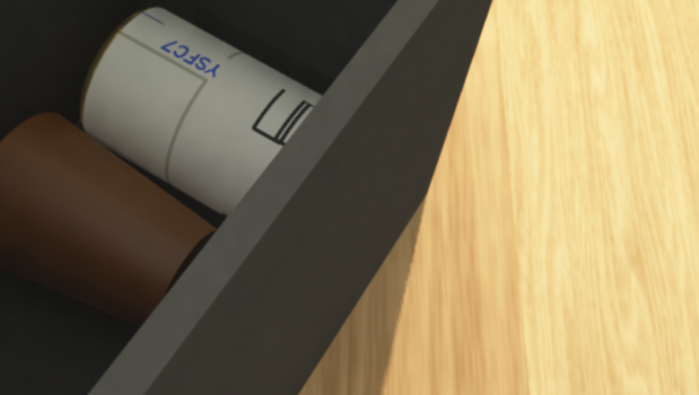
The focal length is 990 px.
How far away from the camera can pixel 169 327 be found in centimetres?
25.4

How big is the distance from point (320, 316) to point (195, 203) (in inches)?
5.37

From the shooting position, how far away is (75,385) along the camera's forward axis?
0.469 metres

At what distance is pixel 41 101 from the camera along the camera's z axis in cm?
51.2

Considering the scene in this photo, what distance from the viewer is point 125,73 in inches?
18.04

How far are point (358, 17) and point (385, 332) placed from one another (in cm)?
16.0

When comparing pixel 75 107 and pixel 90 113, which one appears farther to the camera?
pixel 75 107

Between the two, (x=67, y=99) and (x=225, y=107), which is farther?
(x=67, y=99)

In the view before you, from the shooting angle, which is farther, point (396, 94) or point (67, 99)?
point (67, 99)

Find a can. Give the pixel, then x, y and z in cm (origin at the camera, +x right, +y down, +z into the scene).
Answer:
(190,107), at (-7.3, -4.1, 45.3)

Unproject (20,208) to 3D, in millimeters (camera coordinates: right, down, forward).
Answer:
(-146, 5, 441)

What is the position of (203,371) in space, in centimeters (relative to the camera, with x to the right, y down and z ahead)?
(-4.2, 5.1, 28.8)

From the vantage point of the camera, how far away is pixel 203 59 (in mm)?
462

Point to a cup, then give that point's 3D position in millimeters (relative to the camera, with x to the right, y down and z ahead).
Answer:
[79, 220], at (-120, 10, 440)

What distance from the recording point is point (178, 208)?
45.9cm

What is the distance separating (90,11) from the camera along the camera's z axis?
1.688 feet

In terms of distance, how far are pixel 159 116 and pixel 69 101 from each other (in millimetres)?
106

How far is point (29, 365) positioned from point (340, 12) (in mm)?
225

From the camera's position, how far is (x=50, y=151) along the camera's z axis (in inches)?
17.74
